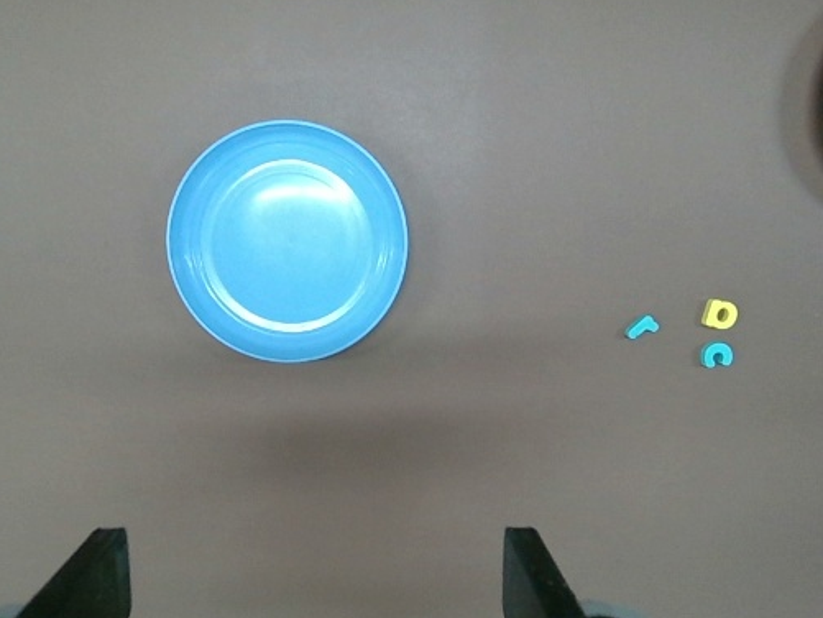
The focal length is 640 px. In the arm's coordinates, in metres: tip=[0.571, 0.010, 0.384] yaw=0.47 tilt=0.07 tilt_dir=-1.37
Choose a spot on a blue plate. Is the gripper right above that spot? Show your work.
Blue plate: pixel (285, 224)
Spot straight below the gripper: (354, 305)
Error right in the image ≈ -0.058 m
Error up in the image ≈ 0.069 m
Image right, in the arm's axes = (cos(yaw), sin(yaw)) = (cos(0.47), sin(0.47)) = (0.892, 0.453)
Image up, in the arm's axes = (-sin(yaw), cos(yaw)) = (-0.453, 0.892)
Move = error right × image right + error up × image up = -0.058 × (0.892, 0.453) + 0.069 × (-0.453, 0.892) = (-0.083, 0.035) m
New position = tip + move = (0.571, 0.010) + (-0.083, 0.035) = (0.488, 0.045) m
Distance to move = √((-0.083)² + 0.035²) = 0.090 m
Lined up (within 0.02 m)? 0.090 ≥ 0.02, so no
